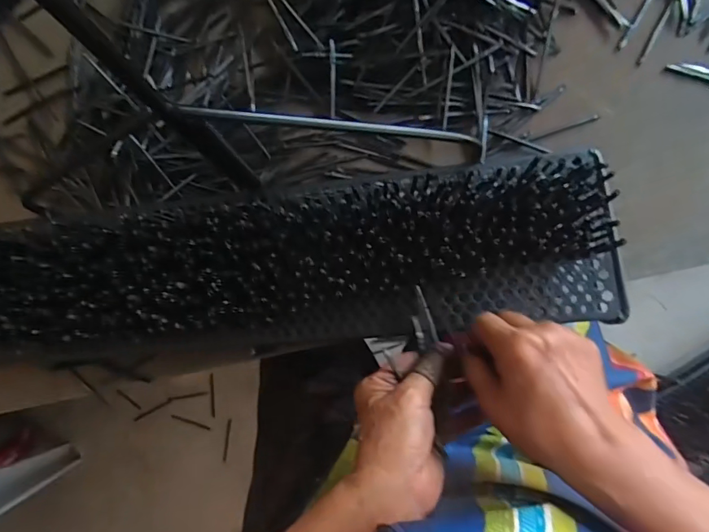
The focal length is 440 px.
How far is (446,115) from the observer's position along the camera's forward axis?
0.47 meters

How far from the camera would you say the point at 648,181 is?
0.48 m

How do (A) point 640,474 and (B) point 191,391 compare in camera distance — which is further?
(B) point 191,391

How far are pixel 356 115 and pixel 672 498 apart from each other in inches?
16.29

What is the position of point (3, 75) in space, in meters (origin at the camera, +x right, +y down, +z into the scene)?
(-0.446, -0.241, 0.516)

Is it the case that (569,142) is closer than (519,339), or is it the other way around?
(519,339)

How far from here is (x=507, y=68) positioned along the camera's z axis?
484 mm

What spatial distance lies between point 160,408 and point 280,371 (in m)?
0.69

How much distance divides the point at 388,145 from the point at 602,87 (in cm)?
22.4

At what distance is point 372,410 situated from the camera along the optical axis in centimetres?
31.5

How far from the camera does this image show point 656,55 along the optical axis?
0.48 metres

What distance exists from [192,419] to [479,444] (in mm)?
812

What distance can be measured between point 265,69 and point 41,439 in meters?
1.12

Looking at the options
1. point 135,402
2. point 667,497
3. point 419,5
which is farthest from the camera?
point 135,402

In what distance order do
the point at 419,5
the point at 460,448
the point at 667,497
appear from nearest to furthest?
the point at 667,497 → the point at 460,448 → the point at 419,5

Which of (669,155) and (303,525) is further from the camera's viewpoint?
(669,155)

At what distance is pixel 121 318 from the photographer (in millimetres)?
362

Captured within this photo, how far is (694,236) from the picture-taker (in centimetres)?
46.6

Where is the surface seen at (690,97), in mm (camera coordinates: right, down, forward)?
(330, -167, 470)

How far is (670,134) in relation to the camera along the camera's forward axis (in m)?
0.48

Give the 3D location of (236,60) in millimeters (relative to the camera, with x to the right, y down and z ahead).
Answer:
(-139, -240, 501)

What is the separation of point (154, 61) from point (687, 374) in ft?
3.45

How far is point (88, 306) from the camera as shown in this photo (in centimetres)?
36.4
